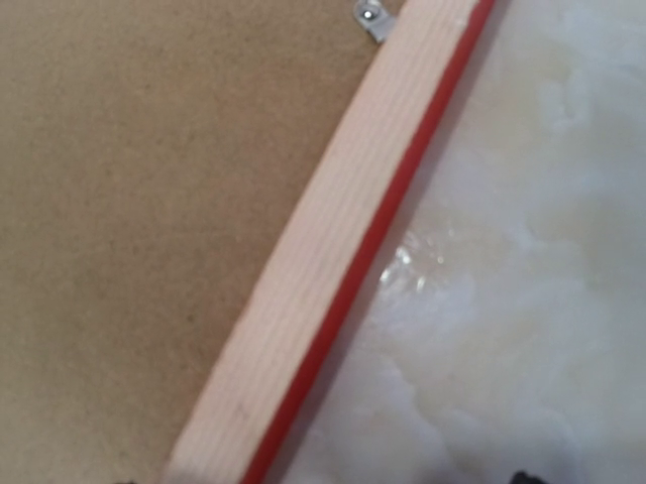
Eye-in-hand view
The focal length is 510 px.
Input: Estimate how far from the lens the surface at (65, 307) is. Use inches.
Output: 5.0 in from the camera.
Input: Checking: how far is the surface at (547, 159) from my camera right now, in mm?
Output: 118 mm, roughly.
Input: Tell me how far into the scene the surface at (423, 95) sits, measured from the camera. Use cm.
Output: The depth is 10.8 cm.
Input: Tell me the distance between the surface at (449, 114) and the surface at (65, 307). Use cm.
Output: It comes to 11.1 cm.
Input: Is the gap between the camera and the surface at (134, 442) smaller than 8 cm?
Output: no
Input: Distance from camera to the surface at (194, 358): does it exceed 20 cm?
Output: no
